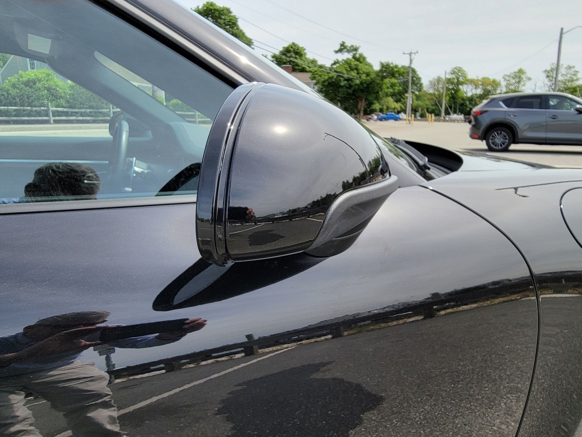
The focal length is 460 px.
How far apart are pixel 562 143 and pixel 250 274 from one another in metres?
13.8

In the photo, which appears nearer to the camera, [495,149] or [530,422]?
[530,422]

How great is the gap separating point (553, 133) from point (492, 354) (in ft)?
44.3

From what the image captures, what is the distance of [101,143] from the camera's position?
1166 millimetres

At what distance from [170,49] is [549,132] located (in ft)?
45.2

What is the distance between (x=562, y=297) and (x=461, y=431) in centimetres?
40

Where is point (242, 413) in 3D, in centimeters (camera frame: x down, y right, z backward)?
(36, -9, -84)

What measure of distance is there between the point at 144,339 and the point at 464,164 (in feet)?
4.64

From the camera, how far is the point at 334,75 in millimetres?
50969

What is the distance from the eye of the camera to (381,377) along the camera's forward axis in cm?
94

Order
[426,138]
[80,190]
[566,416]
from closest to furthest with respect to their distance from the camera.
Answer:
[80,190]
[566,416]
[426,138]

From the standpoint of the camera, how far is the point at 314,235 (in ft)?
2.73

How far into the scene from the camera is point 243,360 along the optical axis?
32.7 inches

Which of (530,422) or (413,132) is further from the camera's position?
(413,132)

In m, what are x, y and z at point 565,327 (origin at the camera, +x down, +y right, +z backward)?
(0.27, 0.67, -1.12)

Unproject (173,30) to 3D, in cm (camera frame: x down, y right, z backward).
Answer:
(-41, -26, -101)

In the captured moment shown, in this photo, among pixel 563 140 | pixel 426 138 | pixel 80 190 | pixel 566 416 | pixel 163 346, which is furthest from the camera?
pixel 426 138

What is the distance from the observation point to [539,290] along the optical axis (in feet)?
3.52

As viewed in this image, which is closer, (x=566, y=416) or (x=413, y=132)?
(x=566, y=416)

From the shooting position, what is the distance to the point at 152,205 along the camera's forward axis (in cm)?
99

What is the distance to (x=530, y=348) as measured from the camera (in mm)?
1074

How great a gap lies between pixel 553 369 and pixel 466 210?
441mm

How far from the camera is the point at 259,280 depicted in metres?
0.88
